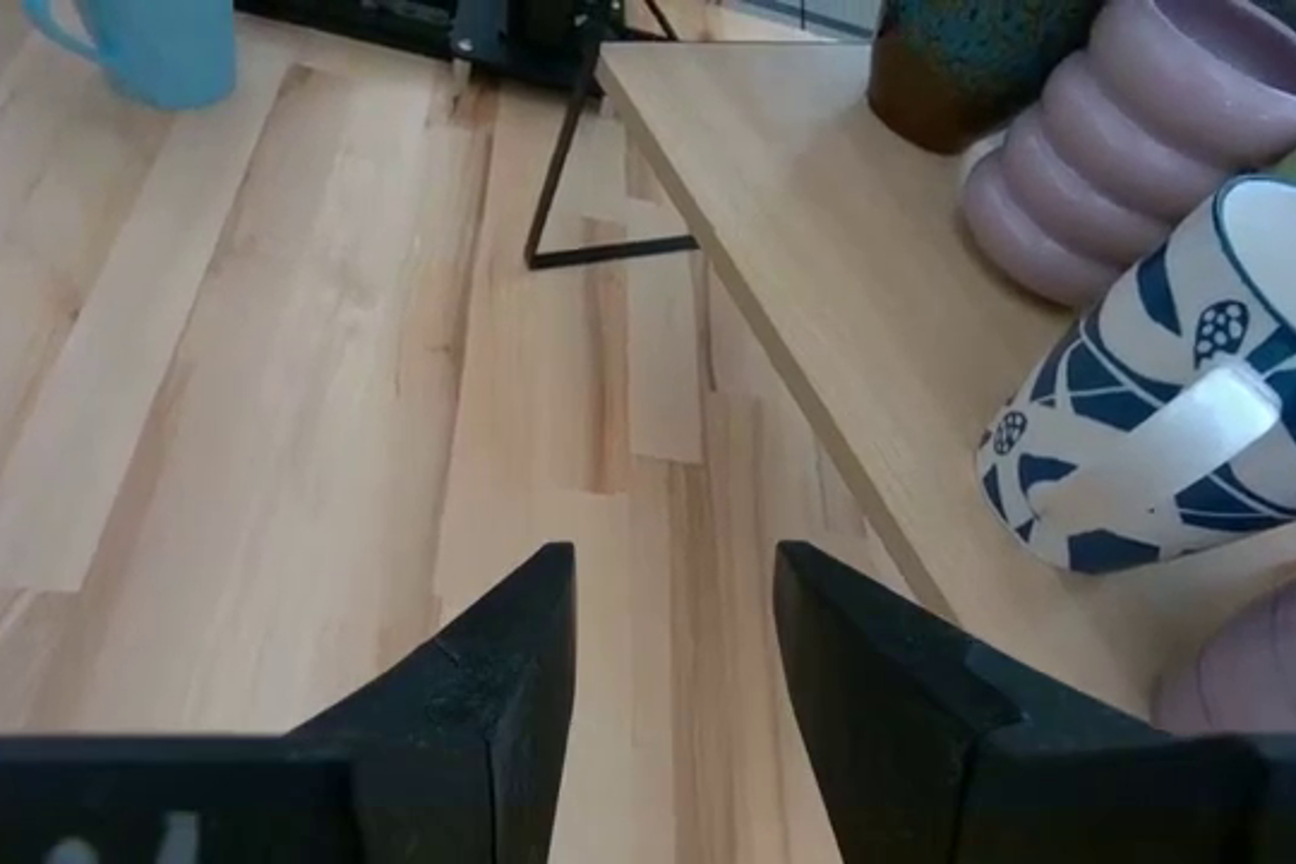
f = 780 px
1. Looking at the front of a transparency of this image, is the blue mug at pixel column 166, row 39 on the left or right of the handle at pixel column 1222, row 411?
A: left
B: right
A
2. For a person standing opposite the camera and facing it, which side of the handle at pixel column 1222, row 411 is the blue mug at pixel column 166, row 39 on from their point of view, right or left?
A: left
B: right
B
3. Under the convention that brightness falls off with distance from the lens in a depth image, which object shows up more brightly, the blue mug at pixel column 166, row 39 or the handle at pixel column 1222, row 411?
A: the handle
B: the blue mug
A
